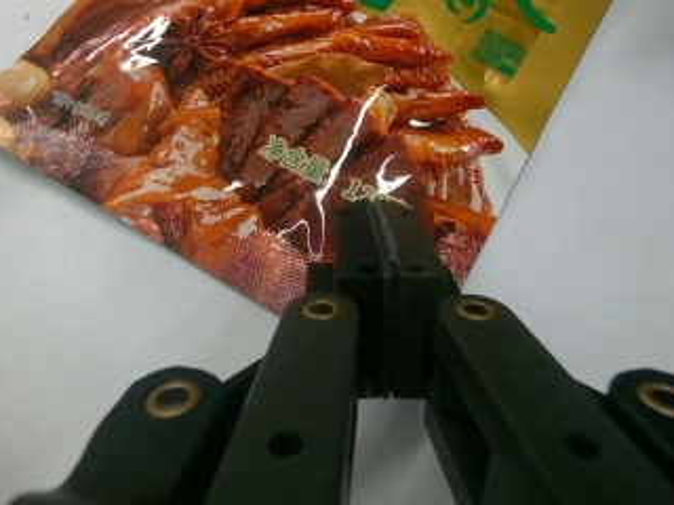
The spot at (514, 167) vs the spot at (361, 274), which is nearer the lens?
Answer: the spot at (361, 274)
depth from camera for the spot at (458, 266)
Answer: 110 mm
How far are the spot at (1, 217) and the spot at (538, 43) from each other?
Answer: 170 mm
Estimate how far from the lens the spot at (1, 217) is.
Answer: 134 mm
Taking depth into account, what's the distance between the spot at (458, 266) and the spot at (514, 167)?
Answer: 34 mm
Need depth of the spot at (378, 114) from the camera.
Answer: 126 mm
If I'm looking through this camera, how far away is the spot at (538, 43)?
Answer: 139 mm
